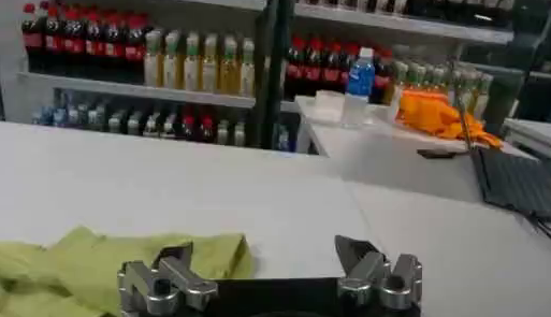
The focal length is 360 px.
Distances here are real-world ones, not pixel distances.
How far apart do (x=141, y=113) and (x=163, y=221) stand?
1.190m

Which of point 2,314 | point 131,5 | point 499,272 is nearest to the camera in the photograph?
point 2,314

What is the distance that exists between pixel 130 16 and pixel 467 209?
1.270 meters

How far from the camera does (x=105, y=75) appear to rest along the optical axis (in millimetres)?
1333

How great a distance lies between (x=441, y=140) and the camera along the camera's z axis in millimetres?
988

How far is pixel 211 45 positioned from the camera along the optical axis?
133.7cm

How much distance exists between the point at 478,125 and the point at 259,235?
0.917 m

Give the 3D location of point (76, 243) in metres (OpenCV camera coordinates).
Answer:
(-0.199, 0.084, 0.340)

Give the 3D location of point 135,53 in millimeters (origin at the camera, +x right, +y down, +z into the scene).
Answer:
(-520, -390, 1309)

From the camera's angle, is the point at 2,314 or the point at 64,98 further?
the point at 64,98

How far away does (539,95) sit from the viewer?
2587mm

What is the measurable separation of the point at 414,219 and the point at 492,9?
127.3cm

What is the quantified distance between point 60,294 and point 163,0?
4.839 ft

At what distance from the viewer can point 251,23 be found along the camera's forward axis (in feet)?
5.233

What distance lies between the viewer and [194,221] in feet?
1.454

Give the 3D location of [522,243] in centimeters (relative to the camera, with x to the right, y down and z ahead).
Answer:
(35.2, 12.1, 51.5)

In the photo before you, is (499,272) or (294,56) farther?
(294,56)

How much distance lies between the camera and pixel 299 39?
1.363m

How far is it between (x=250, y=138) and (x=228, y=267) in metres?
1.127

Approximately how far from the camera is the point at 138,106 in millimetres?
1564

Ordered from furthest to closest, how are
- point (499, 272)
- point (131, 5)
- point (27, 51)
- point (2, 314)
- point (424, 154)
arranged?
point (131, 5), point (27, 51), point (424, 154), point (499, 272), point (2, 314)

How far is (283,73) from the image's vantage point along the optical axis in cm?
128.4

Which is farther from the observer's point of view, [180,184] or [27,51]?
[27,51]
